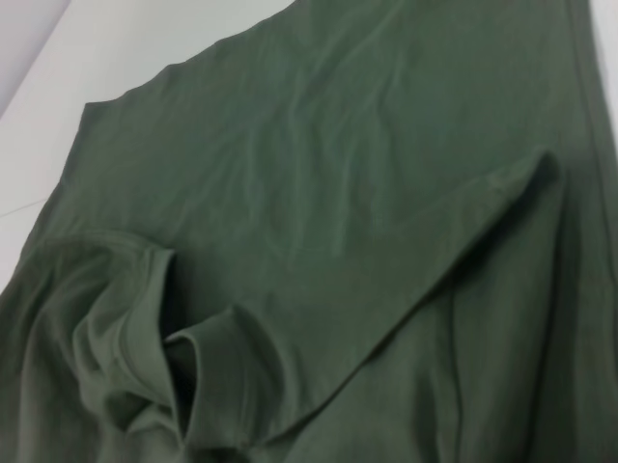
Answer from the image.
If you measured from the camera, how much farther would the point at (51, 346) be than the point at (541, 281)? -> 20.2 cm
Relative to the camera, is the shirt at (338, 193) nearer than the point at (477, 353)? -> no
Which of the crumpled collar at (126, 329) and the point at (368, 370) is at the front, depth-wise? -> the point at (368, 370)
